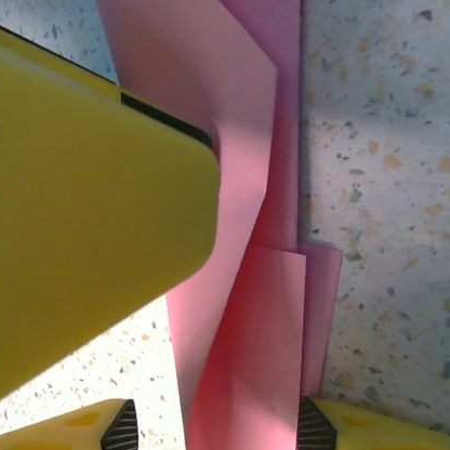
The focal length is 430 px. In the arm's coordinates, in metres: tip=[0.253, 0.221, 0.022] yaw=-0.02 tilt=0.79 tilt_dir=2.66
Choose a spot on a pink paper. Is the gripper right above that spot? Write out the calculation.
Pink paper: at (243, 420)
Going straight down, the gripper lands at: (256, 398)
Offset right in the picture ≈ -0.004 m
Offset up in the picture ≈ -0.007 m
Picture right, in the arm's axes = (cos(yaw), sin(yaw)) = (cos(-0.02), sin(-0.02)) = (1.000, -0.020)
Picture up, in the arm's axes = (-sin(yaw), cos(yaw)) = (0.020, 1.000)
Move = offset right × picture right + offset up × picture up = -0.004 × (1.000, -0.020) + (-0.007) × (0.020, 1.000) = (-0.004, -0.007) m
Target = tip + move = (0.253, 0.221) + (-0.004, -0.007) = (0.249, 0.214) m
Length of the move = √((-0.004)² + (-0.007)²) = 0.008 m
Lined up (within 0.02 m)? 0.008 < 0.02, so yes
